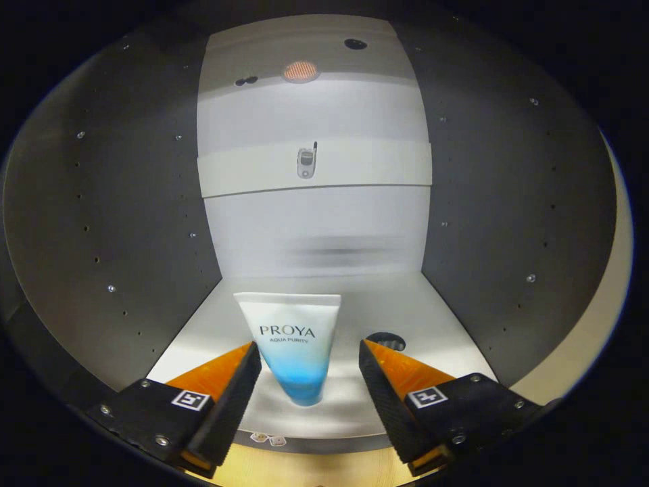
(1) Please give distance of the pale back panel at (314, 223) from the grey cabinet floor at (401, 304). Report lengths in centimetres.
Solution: 17.2
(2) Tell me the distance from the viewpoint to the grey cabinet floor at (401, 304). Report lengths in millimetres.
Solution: 258
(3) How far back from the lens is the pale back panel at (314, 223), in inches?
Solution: 12.1
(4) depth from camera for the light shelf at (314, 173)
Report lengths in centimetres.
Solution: 28.4
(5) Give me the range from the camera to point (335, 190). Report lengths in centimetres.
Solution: 29.2
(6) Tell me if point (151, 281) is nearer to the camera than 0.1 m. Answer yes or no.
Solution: No
